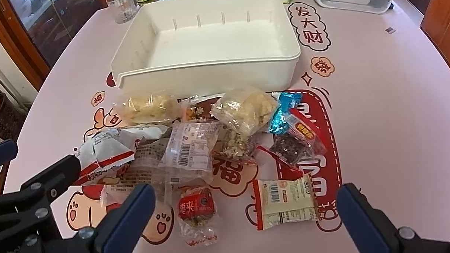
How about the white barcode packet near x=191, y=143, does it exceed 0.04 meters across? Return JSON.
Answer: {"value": true}
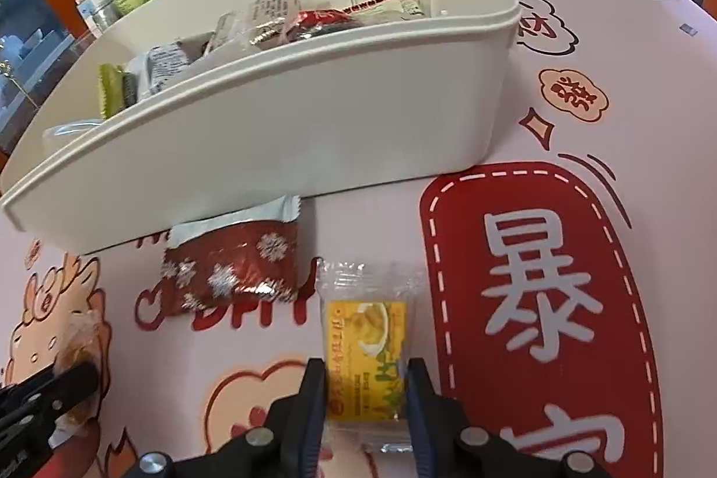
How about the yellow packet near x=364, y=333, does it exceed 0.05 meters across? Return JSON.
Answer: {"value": false}
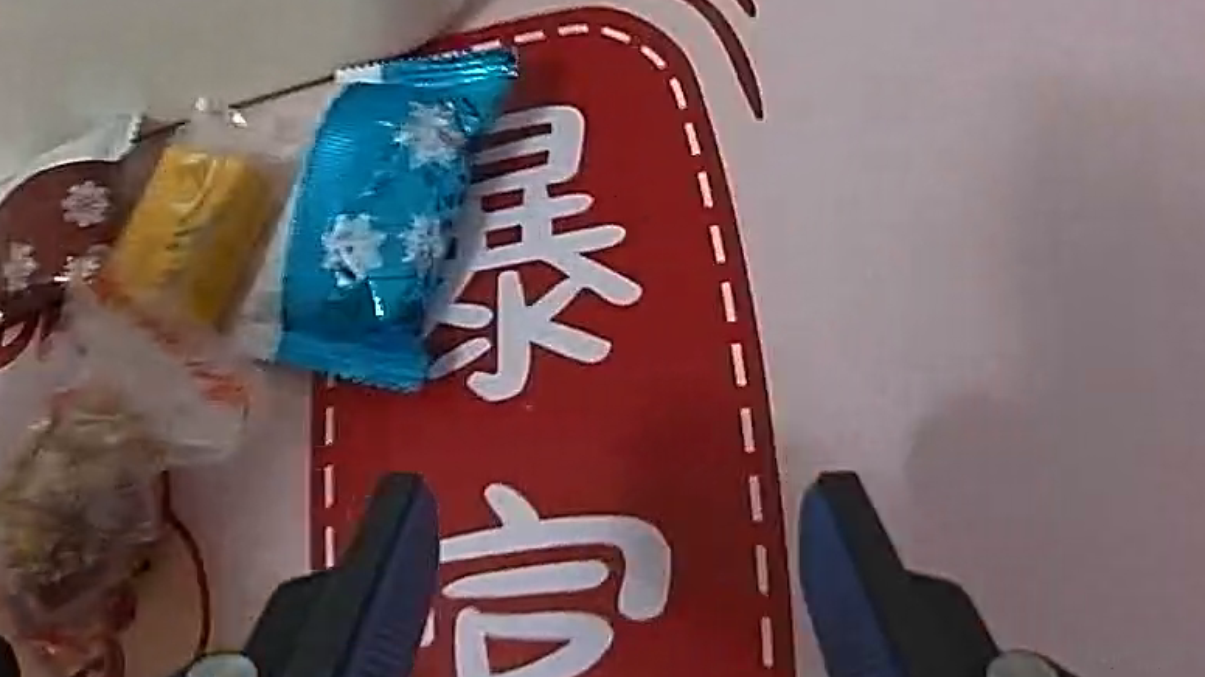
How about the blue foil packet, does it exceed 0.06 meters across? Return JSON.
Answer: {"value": false}
